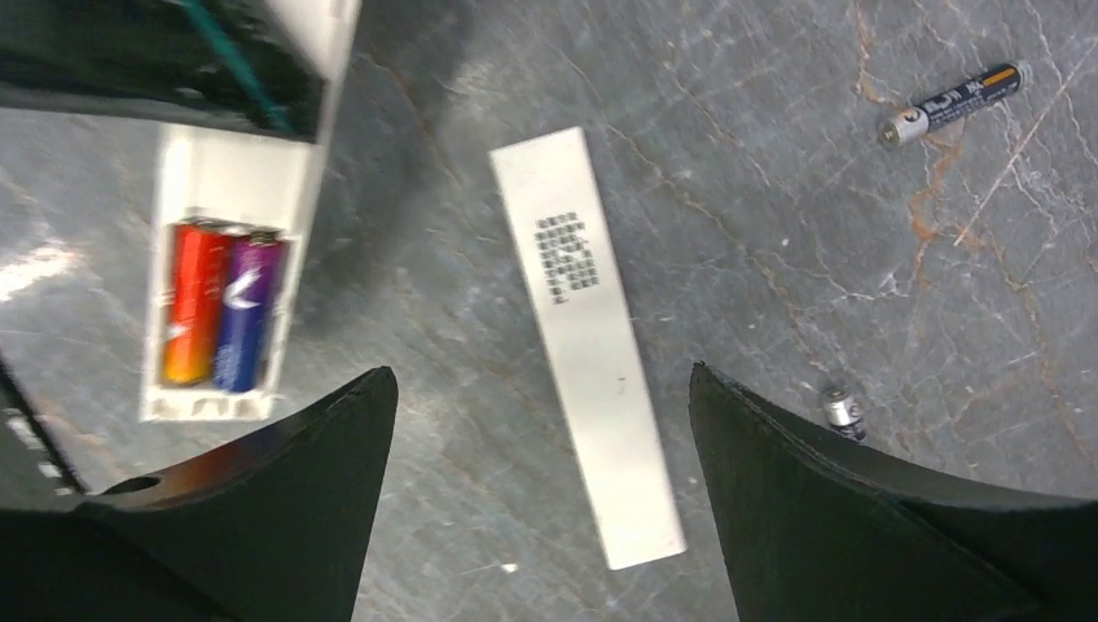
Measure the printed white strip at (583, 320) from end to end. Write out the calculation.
Real size ~ 14.9 cm
Edges: (535, 139), (647, 561)
Size in pixels = sqrt((647 - 535)**2 + (561 - 139)**2) = 437 px
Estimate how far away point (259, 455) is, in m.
0.086
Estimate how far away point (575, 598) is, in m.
0.207
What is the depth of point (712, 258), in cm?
18.1
